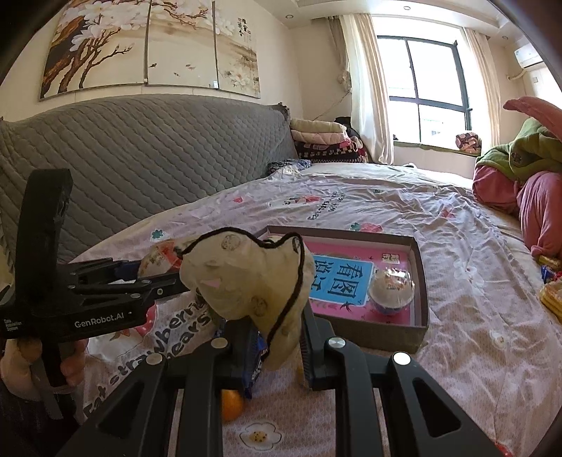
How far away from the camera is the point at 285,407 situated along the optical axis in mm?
143

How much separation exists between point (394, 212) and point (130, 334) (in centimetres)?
64.6

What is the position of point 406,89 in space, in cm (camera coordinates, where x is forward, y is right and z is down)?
(221.1, 195.2, -241.0)

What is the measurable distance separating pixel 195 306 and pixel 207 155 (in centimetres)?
92.1

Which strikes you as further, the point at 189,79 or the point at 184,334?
the point at 189,79

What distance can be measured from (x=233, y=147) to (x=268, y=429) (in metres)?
1.27

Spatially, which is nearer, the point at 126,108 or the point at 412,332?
the point at 412,332

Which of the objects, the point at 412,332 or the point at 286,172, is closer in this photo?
the point at 412,332

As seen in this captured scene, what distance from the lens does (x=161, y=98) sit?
2.324 ft

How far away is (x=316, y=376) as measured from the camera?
2.53 inches

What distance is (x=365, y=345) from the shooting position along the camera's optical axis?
0.19 meters

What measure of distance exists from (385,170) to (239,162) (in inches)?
37.23

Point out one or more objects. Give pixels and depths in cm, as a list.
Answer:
- cream drawstring pouch (246, 281): 9.0 cm
- orange (232, 404): 13.9 cm

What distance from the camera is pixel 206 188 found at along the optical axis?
98.8 cm

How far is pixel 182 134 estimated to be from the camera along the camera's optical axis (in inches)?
32.95

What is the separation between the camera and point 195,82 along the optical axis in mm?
1021

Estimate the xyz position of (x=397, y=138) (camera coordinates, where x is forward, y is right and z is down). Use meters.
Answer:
(2.396, 1.638, -1.495)

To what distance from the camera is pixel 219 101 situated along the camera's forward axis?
104.7 centimetres
